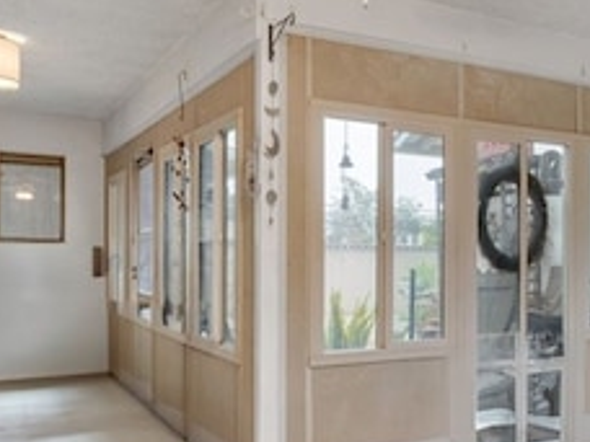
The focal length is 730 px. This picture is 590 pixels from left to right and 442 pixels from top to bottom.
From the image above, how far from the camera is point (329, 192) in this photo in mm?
4159

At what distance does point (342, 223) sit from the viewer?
13.7 feet

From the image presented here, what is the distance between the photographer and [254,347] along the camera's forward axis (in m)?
3.97

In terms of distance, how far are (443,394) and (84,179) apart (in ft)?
17.6

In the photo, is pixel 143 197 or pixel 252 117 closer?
pixel 252 117

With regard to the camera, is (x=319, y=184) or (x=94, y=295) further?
(x=94, y=295)

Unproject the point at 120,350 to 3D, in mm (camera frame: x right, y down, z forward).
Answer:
(-1710, 1372, 7873)

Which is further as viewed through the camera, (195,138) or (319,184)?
(195,138)

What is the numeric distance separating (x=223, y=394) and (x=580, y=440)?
2.43m

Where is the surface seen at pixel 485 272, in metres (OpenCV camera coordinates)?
(1.23, 0.33, 4.53)

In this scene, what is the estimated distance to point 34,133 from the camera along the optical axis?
8300 millimetres

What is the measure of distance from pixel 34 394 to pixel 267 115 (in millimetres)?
4549

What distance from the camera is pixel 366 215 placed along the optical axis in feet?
13.9

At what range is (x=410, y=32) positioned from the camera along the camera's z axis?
426 cm

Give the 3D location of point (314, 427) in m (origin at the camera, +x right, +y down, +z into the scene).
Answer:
(0.12, 1.15, 3.97)

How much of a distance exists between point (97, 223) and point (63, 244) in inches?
15.8

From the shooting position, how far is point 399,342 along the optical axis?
166 inches

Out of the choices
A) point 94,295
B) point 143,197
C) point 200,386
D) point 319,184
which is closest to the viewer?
point 319,184

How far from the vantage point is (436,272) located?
4350 millimetres

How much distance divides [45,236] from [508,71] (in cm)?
548

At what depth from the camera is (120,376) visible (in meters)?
7.83

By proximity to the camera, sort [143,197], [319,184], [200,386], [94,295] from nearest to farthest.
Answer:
[319,184] < [200,386] < [143,197] < [94,295]

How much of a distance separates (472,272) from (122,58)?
3.19m
